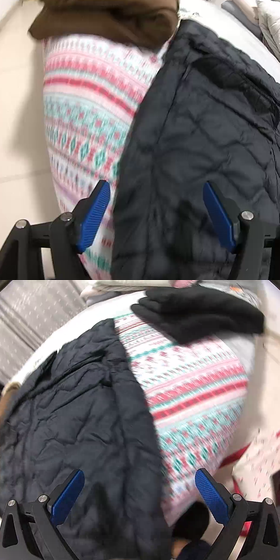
(1) Depth-wise, the folded brown garment at x=108, y=8 or the large dark quilted jacket at x=211, y=144: which comes first?
Solution: large dark quilted jacket
(2) Depth-wise, the point at x=158, y=196 or the point at x=117, y=50: which comes first?
Solution: point at x=158, y=196
(3) Depth-wise, the point at x=172, y=225 or the point at x=168, y=71: which comes first?
Solution: point at x=172, y=225
(4) Depth-wise, the point at x=158, y=132 or the point at x=110, y=10: which comes first?
Solution: point at x=158, y=132
(5) Judge whether the point at x=197, y=171 lies more than 3.1 inches away from the camera.
Solution: Yes
